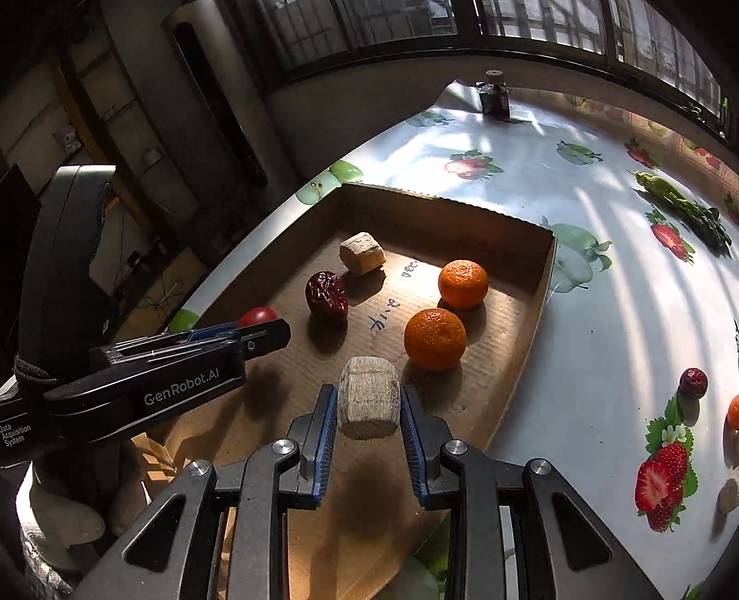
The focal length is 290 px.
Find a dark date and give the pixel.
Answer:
(693, 382)

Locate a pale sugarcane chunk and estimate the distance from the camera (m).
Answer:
(367, 404), 0.109 m

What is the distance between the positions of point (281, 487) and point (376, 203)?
0.237 m

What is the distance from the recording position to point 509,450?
128 mm

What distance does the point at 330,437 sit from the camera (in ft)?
0.302

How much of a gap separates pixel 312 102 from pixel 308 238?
1.567 metres

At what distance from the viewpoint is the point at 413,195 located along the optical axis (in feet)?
0.702

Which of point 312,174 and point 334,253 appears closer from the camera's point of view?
point 334,253

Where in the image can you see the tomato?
[257, 316]

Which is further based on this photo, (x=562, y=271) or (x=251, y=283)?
(x=251, y=283)

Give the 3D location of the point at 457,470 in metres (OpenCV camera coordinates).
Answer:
(0.026, 0.043, 0.070)

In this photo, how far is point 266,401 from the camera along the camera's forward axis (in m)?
0.180

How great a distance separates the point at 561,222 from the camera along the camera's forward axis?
8.19 inches

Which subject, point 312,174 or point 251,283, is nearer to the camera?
point 251,283

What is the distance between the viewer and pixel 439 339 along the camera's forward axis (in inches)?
5.74

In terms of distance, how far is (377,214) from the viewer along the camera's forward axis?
25.2cm

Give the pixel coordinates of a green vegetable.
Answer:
[683, 208]

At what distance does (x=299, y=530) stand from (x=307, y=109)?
1838 mm

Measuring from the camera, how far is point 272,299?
9.33 inches

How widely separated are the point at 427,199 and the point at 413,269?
59 mm

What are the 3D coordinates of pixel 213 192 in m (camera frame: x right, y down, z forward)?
(-0.989, -0.822, 1.527)
